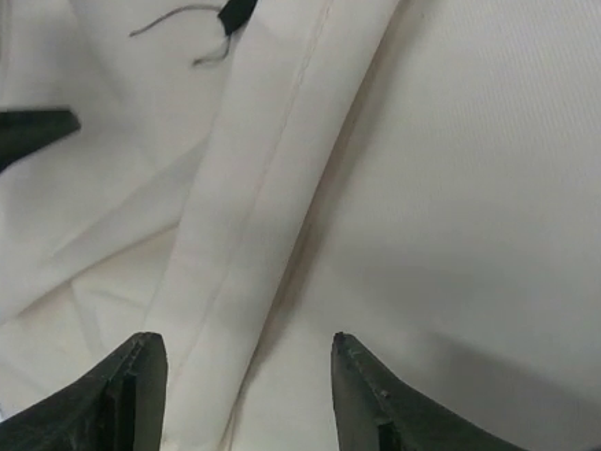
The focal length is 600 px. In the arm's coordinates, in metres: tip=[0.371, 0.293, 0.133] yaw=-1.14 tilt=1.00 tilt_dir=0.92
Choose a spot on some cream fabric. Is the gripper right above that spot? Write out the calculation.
Cream fabric: at (497, 169)
Spot straight below the gripper: (353, 322)
Error right in the image: about 0.045 m
Error up in the image: about 0.046 m
Image right, in the arm's axes = (cos(yaw), sin(yaw)) = (cos(-1.14), sin(-1.14)) = (0.418, -0.909)
Image up, in the arm's axes = (-sin(yaw), cos(yaw)) = (0.909, 0.418)
Move = error right * image right + error up * image up = 0.045 * (0.418, -0.909) + 0.046 * (0.909, 0.418) = (0.061, -0.022) m
Target = tip + move = (0.371, 0.293) + (0.061, -0.022) = (0.432, 0.271) m
Length of the move = sqrt(0.061^2 + (-0.022)^2) = 0.065 m
Lined up (within 0.02 m)? 0.065 >= 0.02, so no
